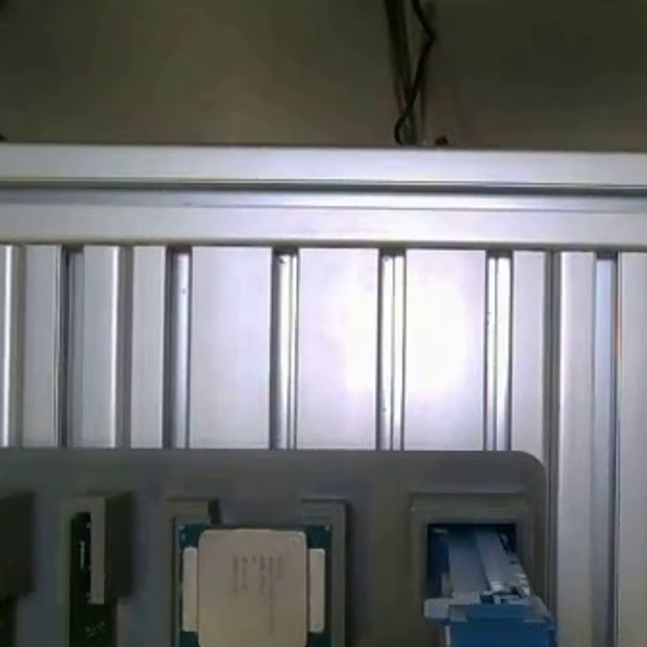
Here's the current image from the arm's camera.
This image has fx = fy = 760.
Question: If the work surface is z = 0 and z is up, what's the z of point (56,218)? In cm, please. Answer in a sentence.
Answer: Point (56,218) is 0.0 centimetres above the work surface.

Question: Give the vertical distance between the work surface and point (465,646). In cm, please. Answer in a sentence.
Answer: Point (465,646) is 16.3 centimetres above the work surface.

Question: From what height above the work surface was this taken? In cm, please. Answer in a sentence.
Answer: The lens's height over the work surface is 28.2 centimetres.

